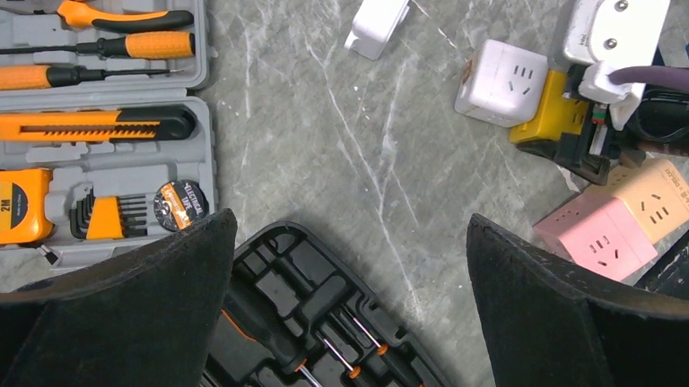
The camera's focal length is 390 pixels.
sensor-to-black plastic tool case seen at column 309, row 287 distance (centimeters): 33.0
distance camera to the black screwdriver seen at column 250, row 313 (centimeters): 30.8
